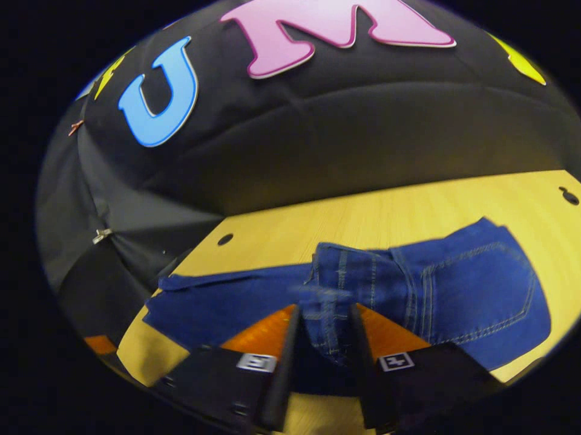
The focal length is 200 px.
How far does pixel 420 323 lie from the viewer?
0.114 metres

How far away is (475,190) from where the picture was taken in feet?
0.772

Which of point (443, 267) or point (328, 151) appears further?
point (328, 151)

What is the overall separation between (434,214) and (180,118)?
573 mm

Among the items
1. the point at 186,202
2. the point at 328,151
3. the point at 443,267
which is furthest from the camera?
the point at 186,202

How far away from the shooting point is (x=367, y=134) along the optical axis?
11.23 inches

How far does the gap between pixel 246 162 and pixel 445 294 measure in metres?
0.431

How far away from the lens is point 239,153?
0.392m

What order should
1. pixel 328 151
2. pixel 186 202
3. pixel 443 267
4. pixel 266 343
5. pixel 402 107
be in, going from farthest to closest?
pixel 186 202
pixel 328 151
pixel 402 107
pixel 443 267
pixel 266 343

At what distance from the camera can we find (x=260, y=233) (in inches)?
17.62

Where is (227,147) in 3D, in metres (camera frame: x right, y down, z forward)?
(-0.144, -0.175, 0.387)

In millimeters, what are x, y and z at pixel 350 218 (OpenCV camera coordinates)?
(111, 2, 345)

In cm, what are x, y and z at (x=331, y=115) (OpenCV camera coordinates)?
(6.3, -19.8, 28.0)

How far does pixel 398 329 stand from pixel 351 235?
0.235 m

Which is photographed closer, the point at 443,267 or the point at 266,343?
the point at 266,343

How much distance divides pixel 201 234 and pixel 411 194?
625 millimetres

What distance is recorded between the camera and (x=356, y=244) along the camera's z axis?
0.935 ft

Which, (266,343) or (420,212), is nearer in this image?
(266,343)

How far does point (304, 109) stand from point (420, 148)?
21.8 centimetres

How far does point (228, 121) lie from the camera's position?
0.340 m

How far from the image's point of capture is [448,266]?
14.0cm

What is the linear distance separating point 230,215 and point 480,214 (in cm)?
61.2

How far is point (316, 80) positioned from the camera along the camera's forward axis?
0.239 m
